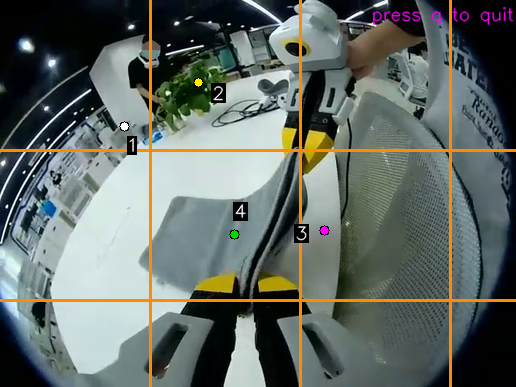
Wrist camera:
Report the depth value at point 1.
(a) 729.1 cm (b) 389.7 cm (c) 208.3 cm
c
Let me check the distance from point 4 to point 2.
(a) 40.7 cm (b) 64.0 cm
b
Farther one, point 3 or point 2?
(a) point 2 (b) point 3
a
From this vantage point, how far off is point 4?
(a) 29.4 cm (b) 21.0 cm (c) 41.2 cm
a
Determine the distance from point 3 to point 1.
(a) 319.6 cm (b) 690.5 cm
a
